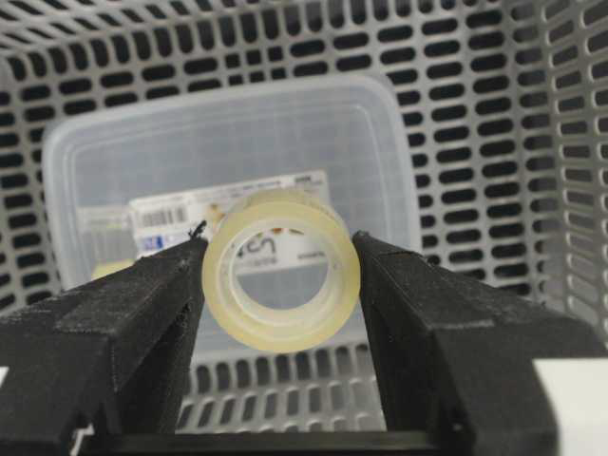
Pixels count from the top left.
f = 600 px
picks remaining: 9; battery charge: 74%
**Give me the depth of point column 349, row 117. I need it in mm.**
About 338 mm

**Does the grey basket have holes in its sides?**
Yes, its sides are covered in slotted holes.

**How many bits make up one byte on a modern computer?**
Eight bits

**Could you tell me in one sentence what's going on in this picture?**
A dark two-fingered gripper is holding a roll of tape above a clear plastic container with a label, which sits in a grey basket with slotted sides.

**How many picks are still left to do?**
9 picks

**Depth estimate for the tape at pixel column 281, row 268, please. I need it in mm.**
About 350 mm

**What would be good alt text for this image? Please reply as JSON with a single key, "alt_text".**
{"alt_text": "A robot gripper holding a roll of tape over a clear plastic container in a grey slotted basket"}

